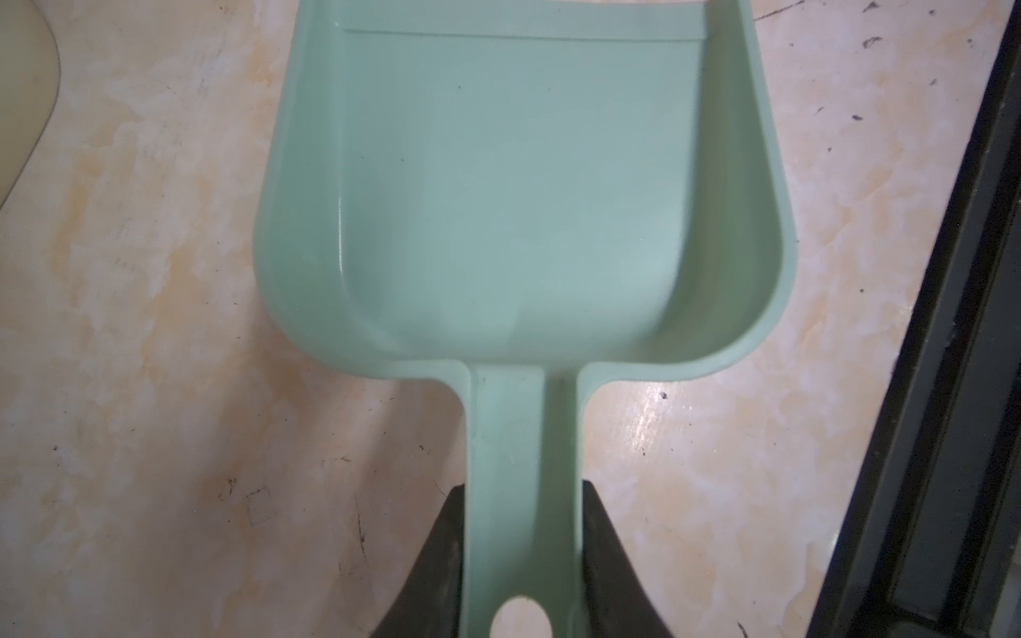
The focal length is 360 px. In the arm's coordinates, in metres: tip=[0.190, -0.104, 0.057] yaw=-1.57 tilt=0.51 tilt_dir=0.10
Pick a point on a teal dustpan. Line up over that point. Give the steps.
Teal dustpan: pixel (519, 193)
Where the gripper would land: (511, 511)
Error right in the picture ≈ 0.001 m
Error up in the picture ≈ 0.090 m
Picture right, in the arm's axes = (cos(yaw), sin(yaw)) = (cos(-1.57), sin(-1.57)) = (0.001, -1.000)
Picture up, in the arm's axes = (-sin(yaw), cos(yaw)) = (1.000, 0.001)
Move = error right * picture right + error up * picture up = 0.001 * (0.001, -1.000) + 0.090 * (1.000, 0.001) = (0.090, -0.001) m
New position = tip + move = (0.190, -0.104) + (0.090, -0.001) = (0.280, -0.105) m
Distance to move = sqrt(0.090^2 + (-0.001)^2) = 0.090 m
Lined up before moving (within 0.02 m)? 0.090 >= 0.02, so no
